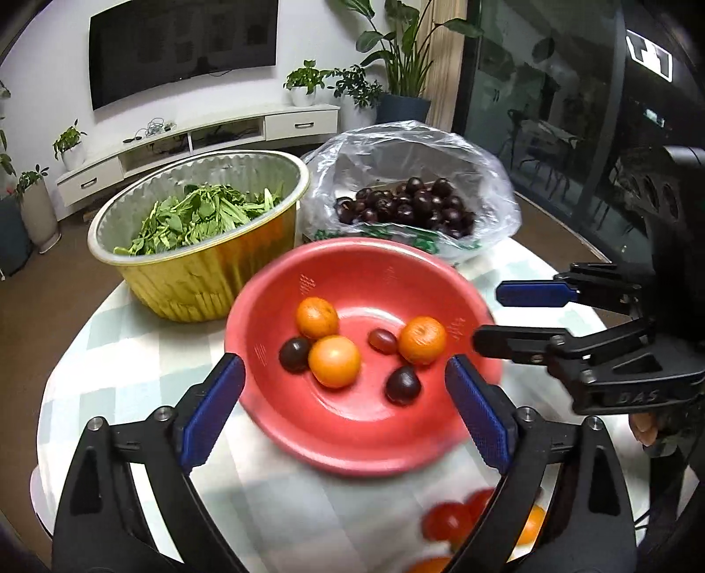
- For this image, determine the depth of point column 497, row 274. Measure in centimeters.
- 31.7 centimeters, roughly.
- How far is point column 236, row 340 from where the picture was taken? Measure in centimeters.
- Point column 236, row 340 sits about 16.3 centimeters away.
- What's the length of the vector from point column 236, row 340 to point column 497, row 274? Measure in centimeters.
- Straight line: 31.4 centimeters.
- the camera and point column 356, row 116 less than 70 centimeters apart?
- No
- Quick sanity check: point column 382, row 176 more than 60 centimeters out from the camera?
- No
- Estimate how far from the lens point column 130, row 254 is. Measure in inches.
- I'd say 8.9 inches.
